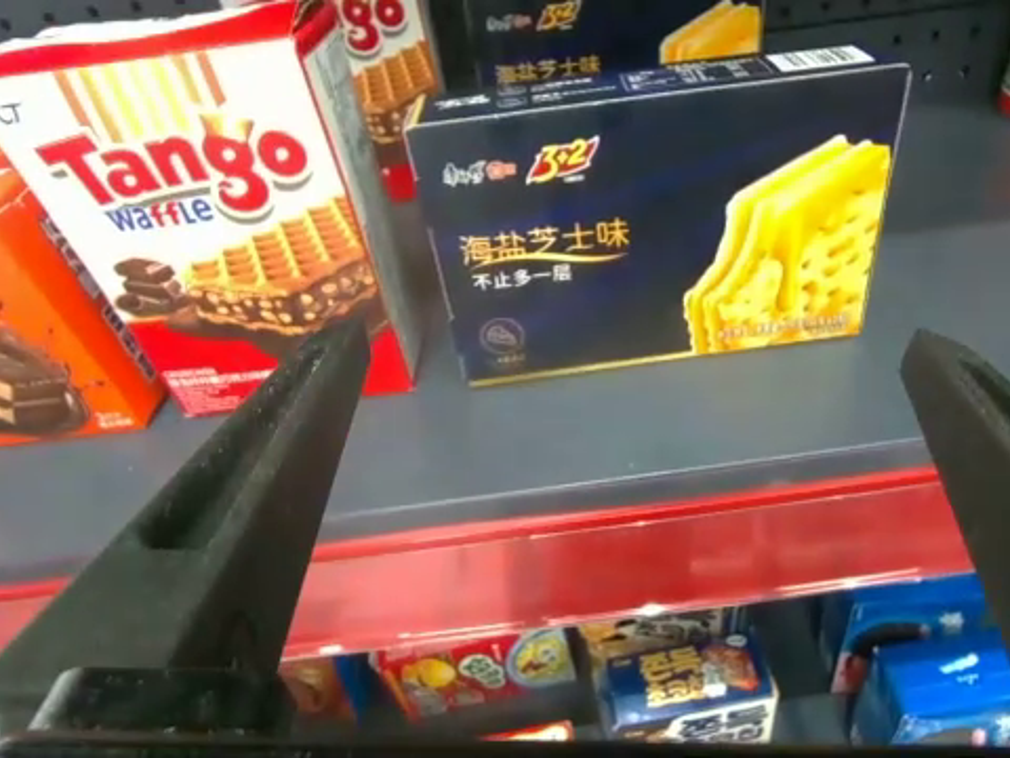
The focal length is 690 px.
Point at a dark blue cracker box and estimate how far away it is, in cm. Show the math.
Location: (668, 222)
Endpoints: (432, 245), (889, 183)
Size in pixels = √((889 − 432)² + (245 − 183)²) = 461 px
True size ≈ 14.8 cm
Distance from the camera = focal length × true size / size in pixels = 690 × 14.8 / 461 = 22.2 cm
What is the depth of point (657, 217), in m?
0.223
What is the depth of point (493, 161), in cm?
21.0
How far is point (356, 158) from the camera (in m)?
0.211
